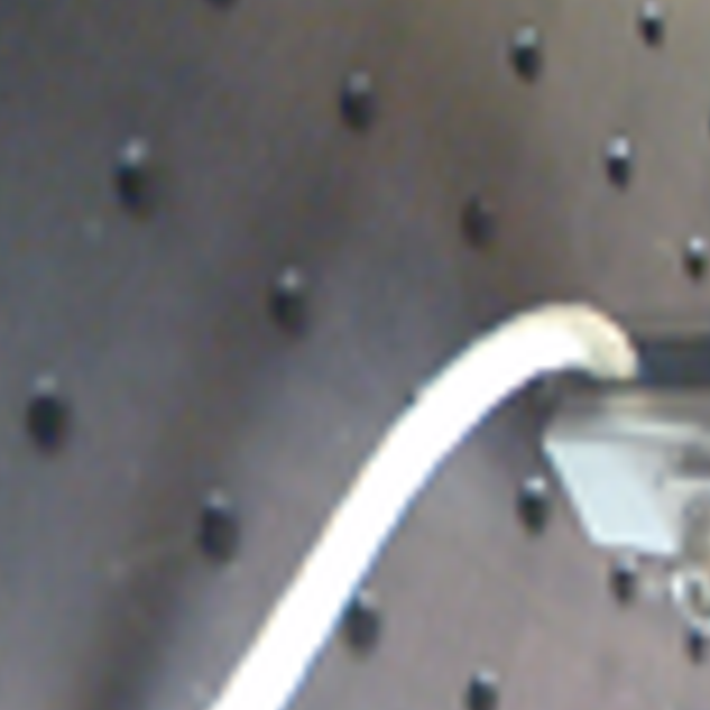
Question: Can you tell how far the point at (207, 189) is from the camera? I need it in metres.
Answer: About 0.123 metres.

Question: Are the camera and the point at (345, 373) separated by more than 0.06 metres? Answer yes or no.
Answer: yes

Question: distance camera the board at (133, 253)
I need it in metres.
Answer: The depth is 0.117 metres.

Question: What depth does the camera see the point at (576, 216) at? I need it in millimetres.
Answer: I'd say 159 millimetres.

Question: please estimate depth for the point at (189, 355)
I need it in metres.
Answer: Its depth is about 0.120 metres.

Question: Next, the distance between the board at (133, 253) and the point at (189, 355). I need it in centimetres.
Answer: Just about 1.2 centimetres.

